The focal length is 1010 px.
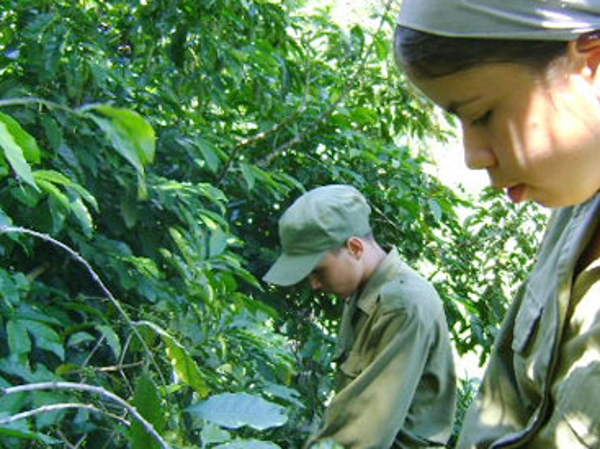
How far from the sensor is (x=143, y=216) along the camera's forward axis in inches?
138

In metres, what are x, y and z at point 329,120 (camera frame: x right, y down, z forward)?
(0.14, -0.51, 4.90)

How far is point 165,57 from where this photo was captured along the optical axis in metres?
3.92

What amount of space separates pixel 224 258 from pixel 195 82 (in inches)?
36.2

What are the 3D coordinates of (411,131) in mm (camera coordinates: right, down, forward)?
(640, -536, 5795)

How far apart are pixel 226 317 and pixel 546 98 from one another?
6.45 ft

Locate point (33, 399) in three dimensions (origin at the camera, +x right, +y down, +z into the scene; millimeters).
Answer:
(-655, 432, 2516)

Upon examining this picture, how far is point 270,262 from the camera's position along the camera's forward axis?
188 inches

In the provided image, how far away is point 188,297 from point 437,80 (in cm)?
197

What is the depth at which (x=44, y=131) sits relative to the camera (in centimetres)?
316

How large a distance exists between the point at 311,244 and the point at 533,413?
250cm

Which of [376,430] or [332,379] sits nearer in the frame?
[376,430]

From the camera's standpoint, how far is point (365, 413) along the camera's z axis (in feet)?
12.0

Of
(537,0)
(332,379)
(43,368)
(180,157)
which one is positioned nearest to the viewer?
(537,0)

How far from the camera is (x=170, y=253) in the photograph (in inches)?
129

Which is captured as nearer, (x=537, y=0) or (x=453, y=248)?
(x=537, y=0)

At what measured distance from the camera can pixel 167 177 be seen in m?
4.03

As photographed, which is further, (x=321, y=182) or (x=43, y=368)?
(x=321, y=182)

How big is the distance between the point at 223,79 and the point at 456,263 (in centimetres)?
196

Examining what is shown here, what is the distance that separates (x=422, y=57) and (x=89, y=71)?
2059mm

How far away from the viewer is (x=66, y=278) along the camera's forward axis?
3331 millimetres

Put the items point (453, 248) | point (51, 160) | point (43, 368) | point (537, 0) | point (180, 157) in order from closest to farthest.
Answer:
1. point (537, 0)
2. point (43, 368)
3. point (51, 160)
4. point (180, 157)
5. point (453, 248)

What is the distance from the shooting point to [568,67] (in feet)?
4.26
